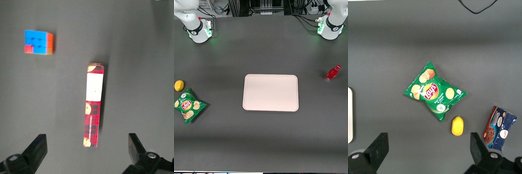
Need the closer of the red cookie box at x=94, y=104 and point x=152, y=157 to the camera. point x=152, y=157
Give me the depth of point x=20, y=48. In millimetres, please. Number only. 434
Could you estimate how far point x=121, y=75 is from the camera, in millimetres? Number only. 444
So how far away from us is point x=54, y=67 in this picture, in millimetres? Number only. 445
If I'm looking through this camera, how far away is point x=132, y=77, in millimetres? Number only. 444
what depth is point x=129, y=36 at
In millimetres, please. Number only. 415
Would you say point x=54, y=29 lies more than 200 mm from where the camera is? Return a boolean. True
